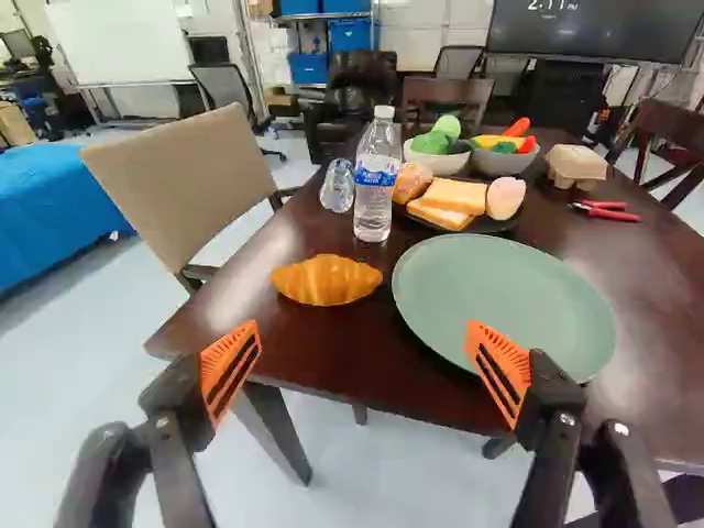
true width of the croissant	6.4 cm
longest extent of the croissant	14.0 cm
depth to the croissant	31.2 cm
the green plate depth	35.6 cm
